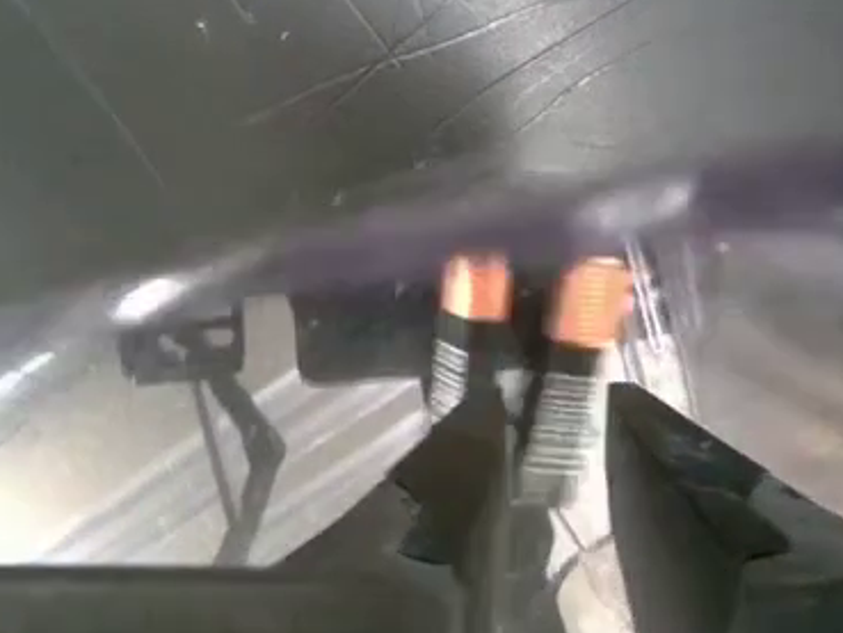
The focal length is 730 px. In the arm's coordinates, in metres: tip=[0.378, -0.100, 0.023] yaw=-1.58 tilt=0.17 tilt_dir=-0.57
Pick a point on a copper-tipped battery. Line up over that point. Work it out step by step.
Copper-tipped battery: at (592, 298)
Spot straight below the gripper: (528, 367)
Gap right in the image ≈ 0.013 m
Gap up in the image ≈ 0.011 m
Image right, in the arm's axes = (cos(yaw), sin(yaw)) = (cos(-1.58), sin(-1.58)) = (-0.009, -1.000)
Image up, in the arm's axes = (-sin(yaw), cos(yaw)) = (1.000, -0.009)
Move = gap right · image right + gap up · image up = 0.013 · (-0.009, -1.000) + 0.011 · (1.000, -0.009) = (0.011, -0.013) m
Goal = tip + move = (0.378, -0.100) + (0.011, -0.013) = (0.389, -0.113) m
Distance to move = √(0.011² + (-0.013)²) = 0.017 m
Already lined up (within 0.02 m)? 0.017 < 0.02, so yes
